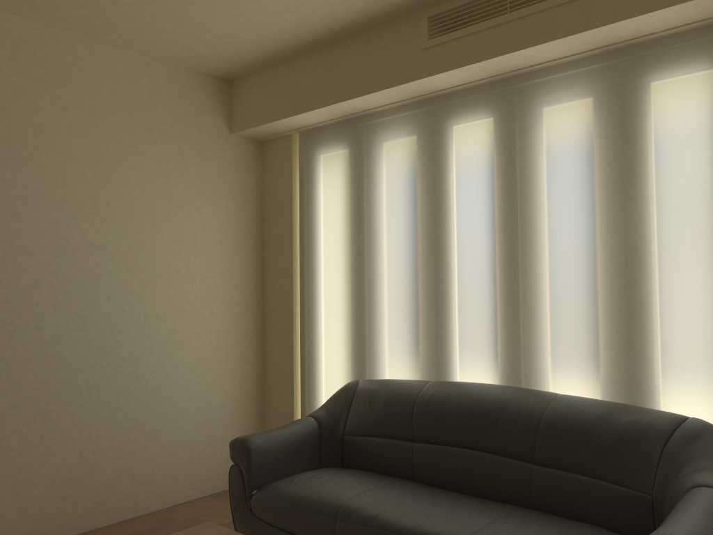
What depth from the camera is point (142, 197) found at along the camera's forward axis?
13.3 feet

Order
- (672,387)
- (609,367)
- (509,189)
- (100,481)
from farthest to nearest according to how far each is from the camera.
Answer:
(100,481)
(509,189)
(609,367)
(672,387)

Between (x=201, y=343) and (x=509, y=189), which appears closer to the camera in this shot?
(x=509, y=189)

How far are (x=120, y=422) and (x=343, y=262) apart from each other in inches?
68.9

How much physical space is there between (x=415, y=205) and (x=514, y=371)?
1.16 m

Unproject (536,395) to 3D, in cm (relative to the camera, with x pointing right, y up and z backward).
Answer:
(87, -62, -298)

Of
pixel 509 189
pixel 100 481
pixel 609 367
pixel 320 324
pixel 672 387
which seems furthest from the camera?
pixel 320 324

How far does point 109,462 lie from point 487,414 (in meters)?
2.36

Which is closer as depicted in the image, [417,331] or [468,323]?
[468,323]

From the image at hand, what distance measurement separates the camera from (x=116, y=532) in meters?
3.67

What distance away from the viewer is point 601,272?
3.05m

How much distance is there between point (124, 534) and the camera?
364 centimetres

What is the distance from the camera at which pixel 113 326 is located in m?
3.87

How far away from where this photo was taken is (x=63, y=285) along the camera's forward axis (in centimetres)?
365

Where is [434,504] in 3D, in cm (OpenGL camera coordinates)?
(34, -105, -273)

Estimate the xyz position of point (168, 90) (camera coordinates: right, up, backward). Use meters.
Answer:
(-1.28, 1.21, -4.22)

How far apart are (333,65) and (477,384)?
215cm

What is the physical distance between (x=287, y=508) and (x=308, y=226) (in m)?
2.05

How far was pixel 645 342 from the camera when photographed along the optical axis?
291 centimetres

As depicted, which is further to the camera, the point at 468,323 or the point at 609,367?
the point at 468,323

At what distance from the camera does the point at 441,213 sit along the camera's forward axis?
12.1 feet

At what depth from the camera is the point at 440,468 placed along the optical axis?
3.11m

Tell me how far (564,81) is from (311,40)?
5.22 ft
